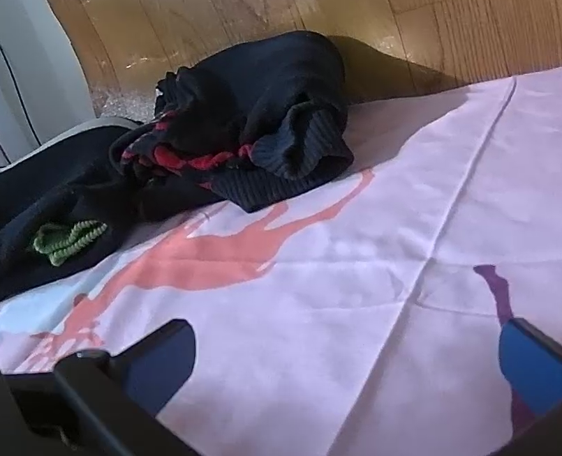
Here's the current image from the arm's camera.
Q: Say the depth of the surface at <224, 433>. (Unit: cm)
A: about 18.5 cm
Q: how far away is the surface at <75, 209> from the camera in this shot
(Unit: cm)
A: about 37.3 cm
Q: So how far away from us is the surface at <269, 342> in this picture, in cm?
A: about 22.2 cm
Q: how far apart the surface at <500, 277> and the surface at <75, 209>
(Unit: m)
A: about 0.306 m
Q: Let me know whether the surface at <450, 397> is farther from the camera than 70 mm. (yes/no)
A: yes
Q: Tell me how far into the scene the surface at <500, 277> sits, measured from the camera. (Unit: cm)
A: about 19.1 cm
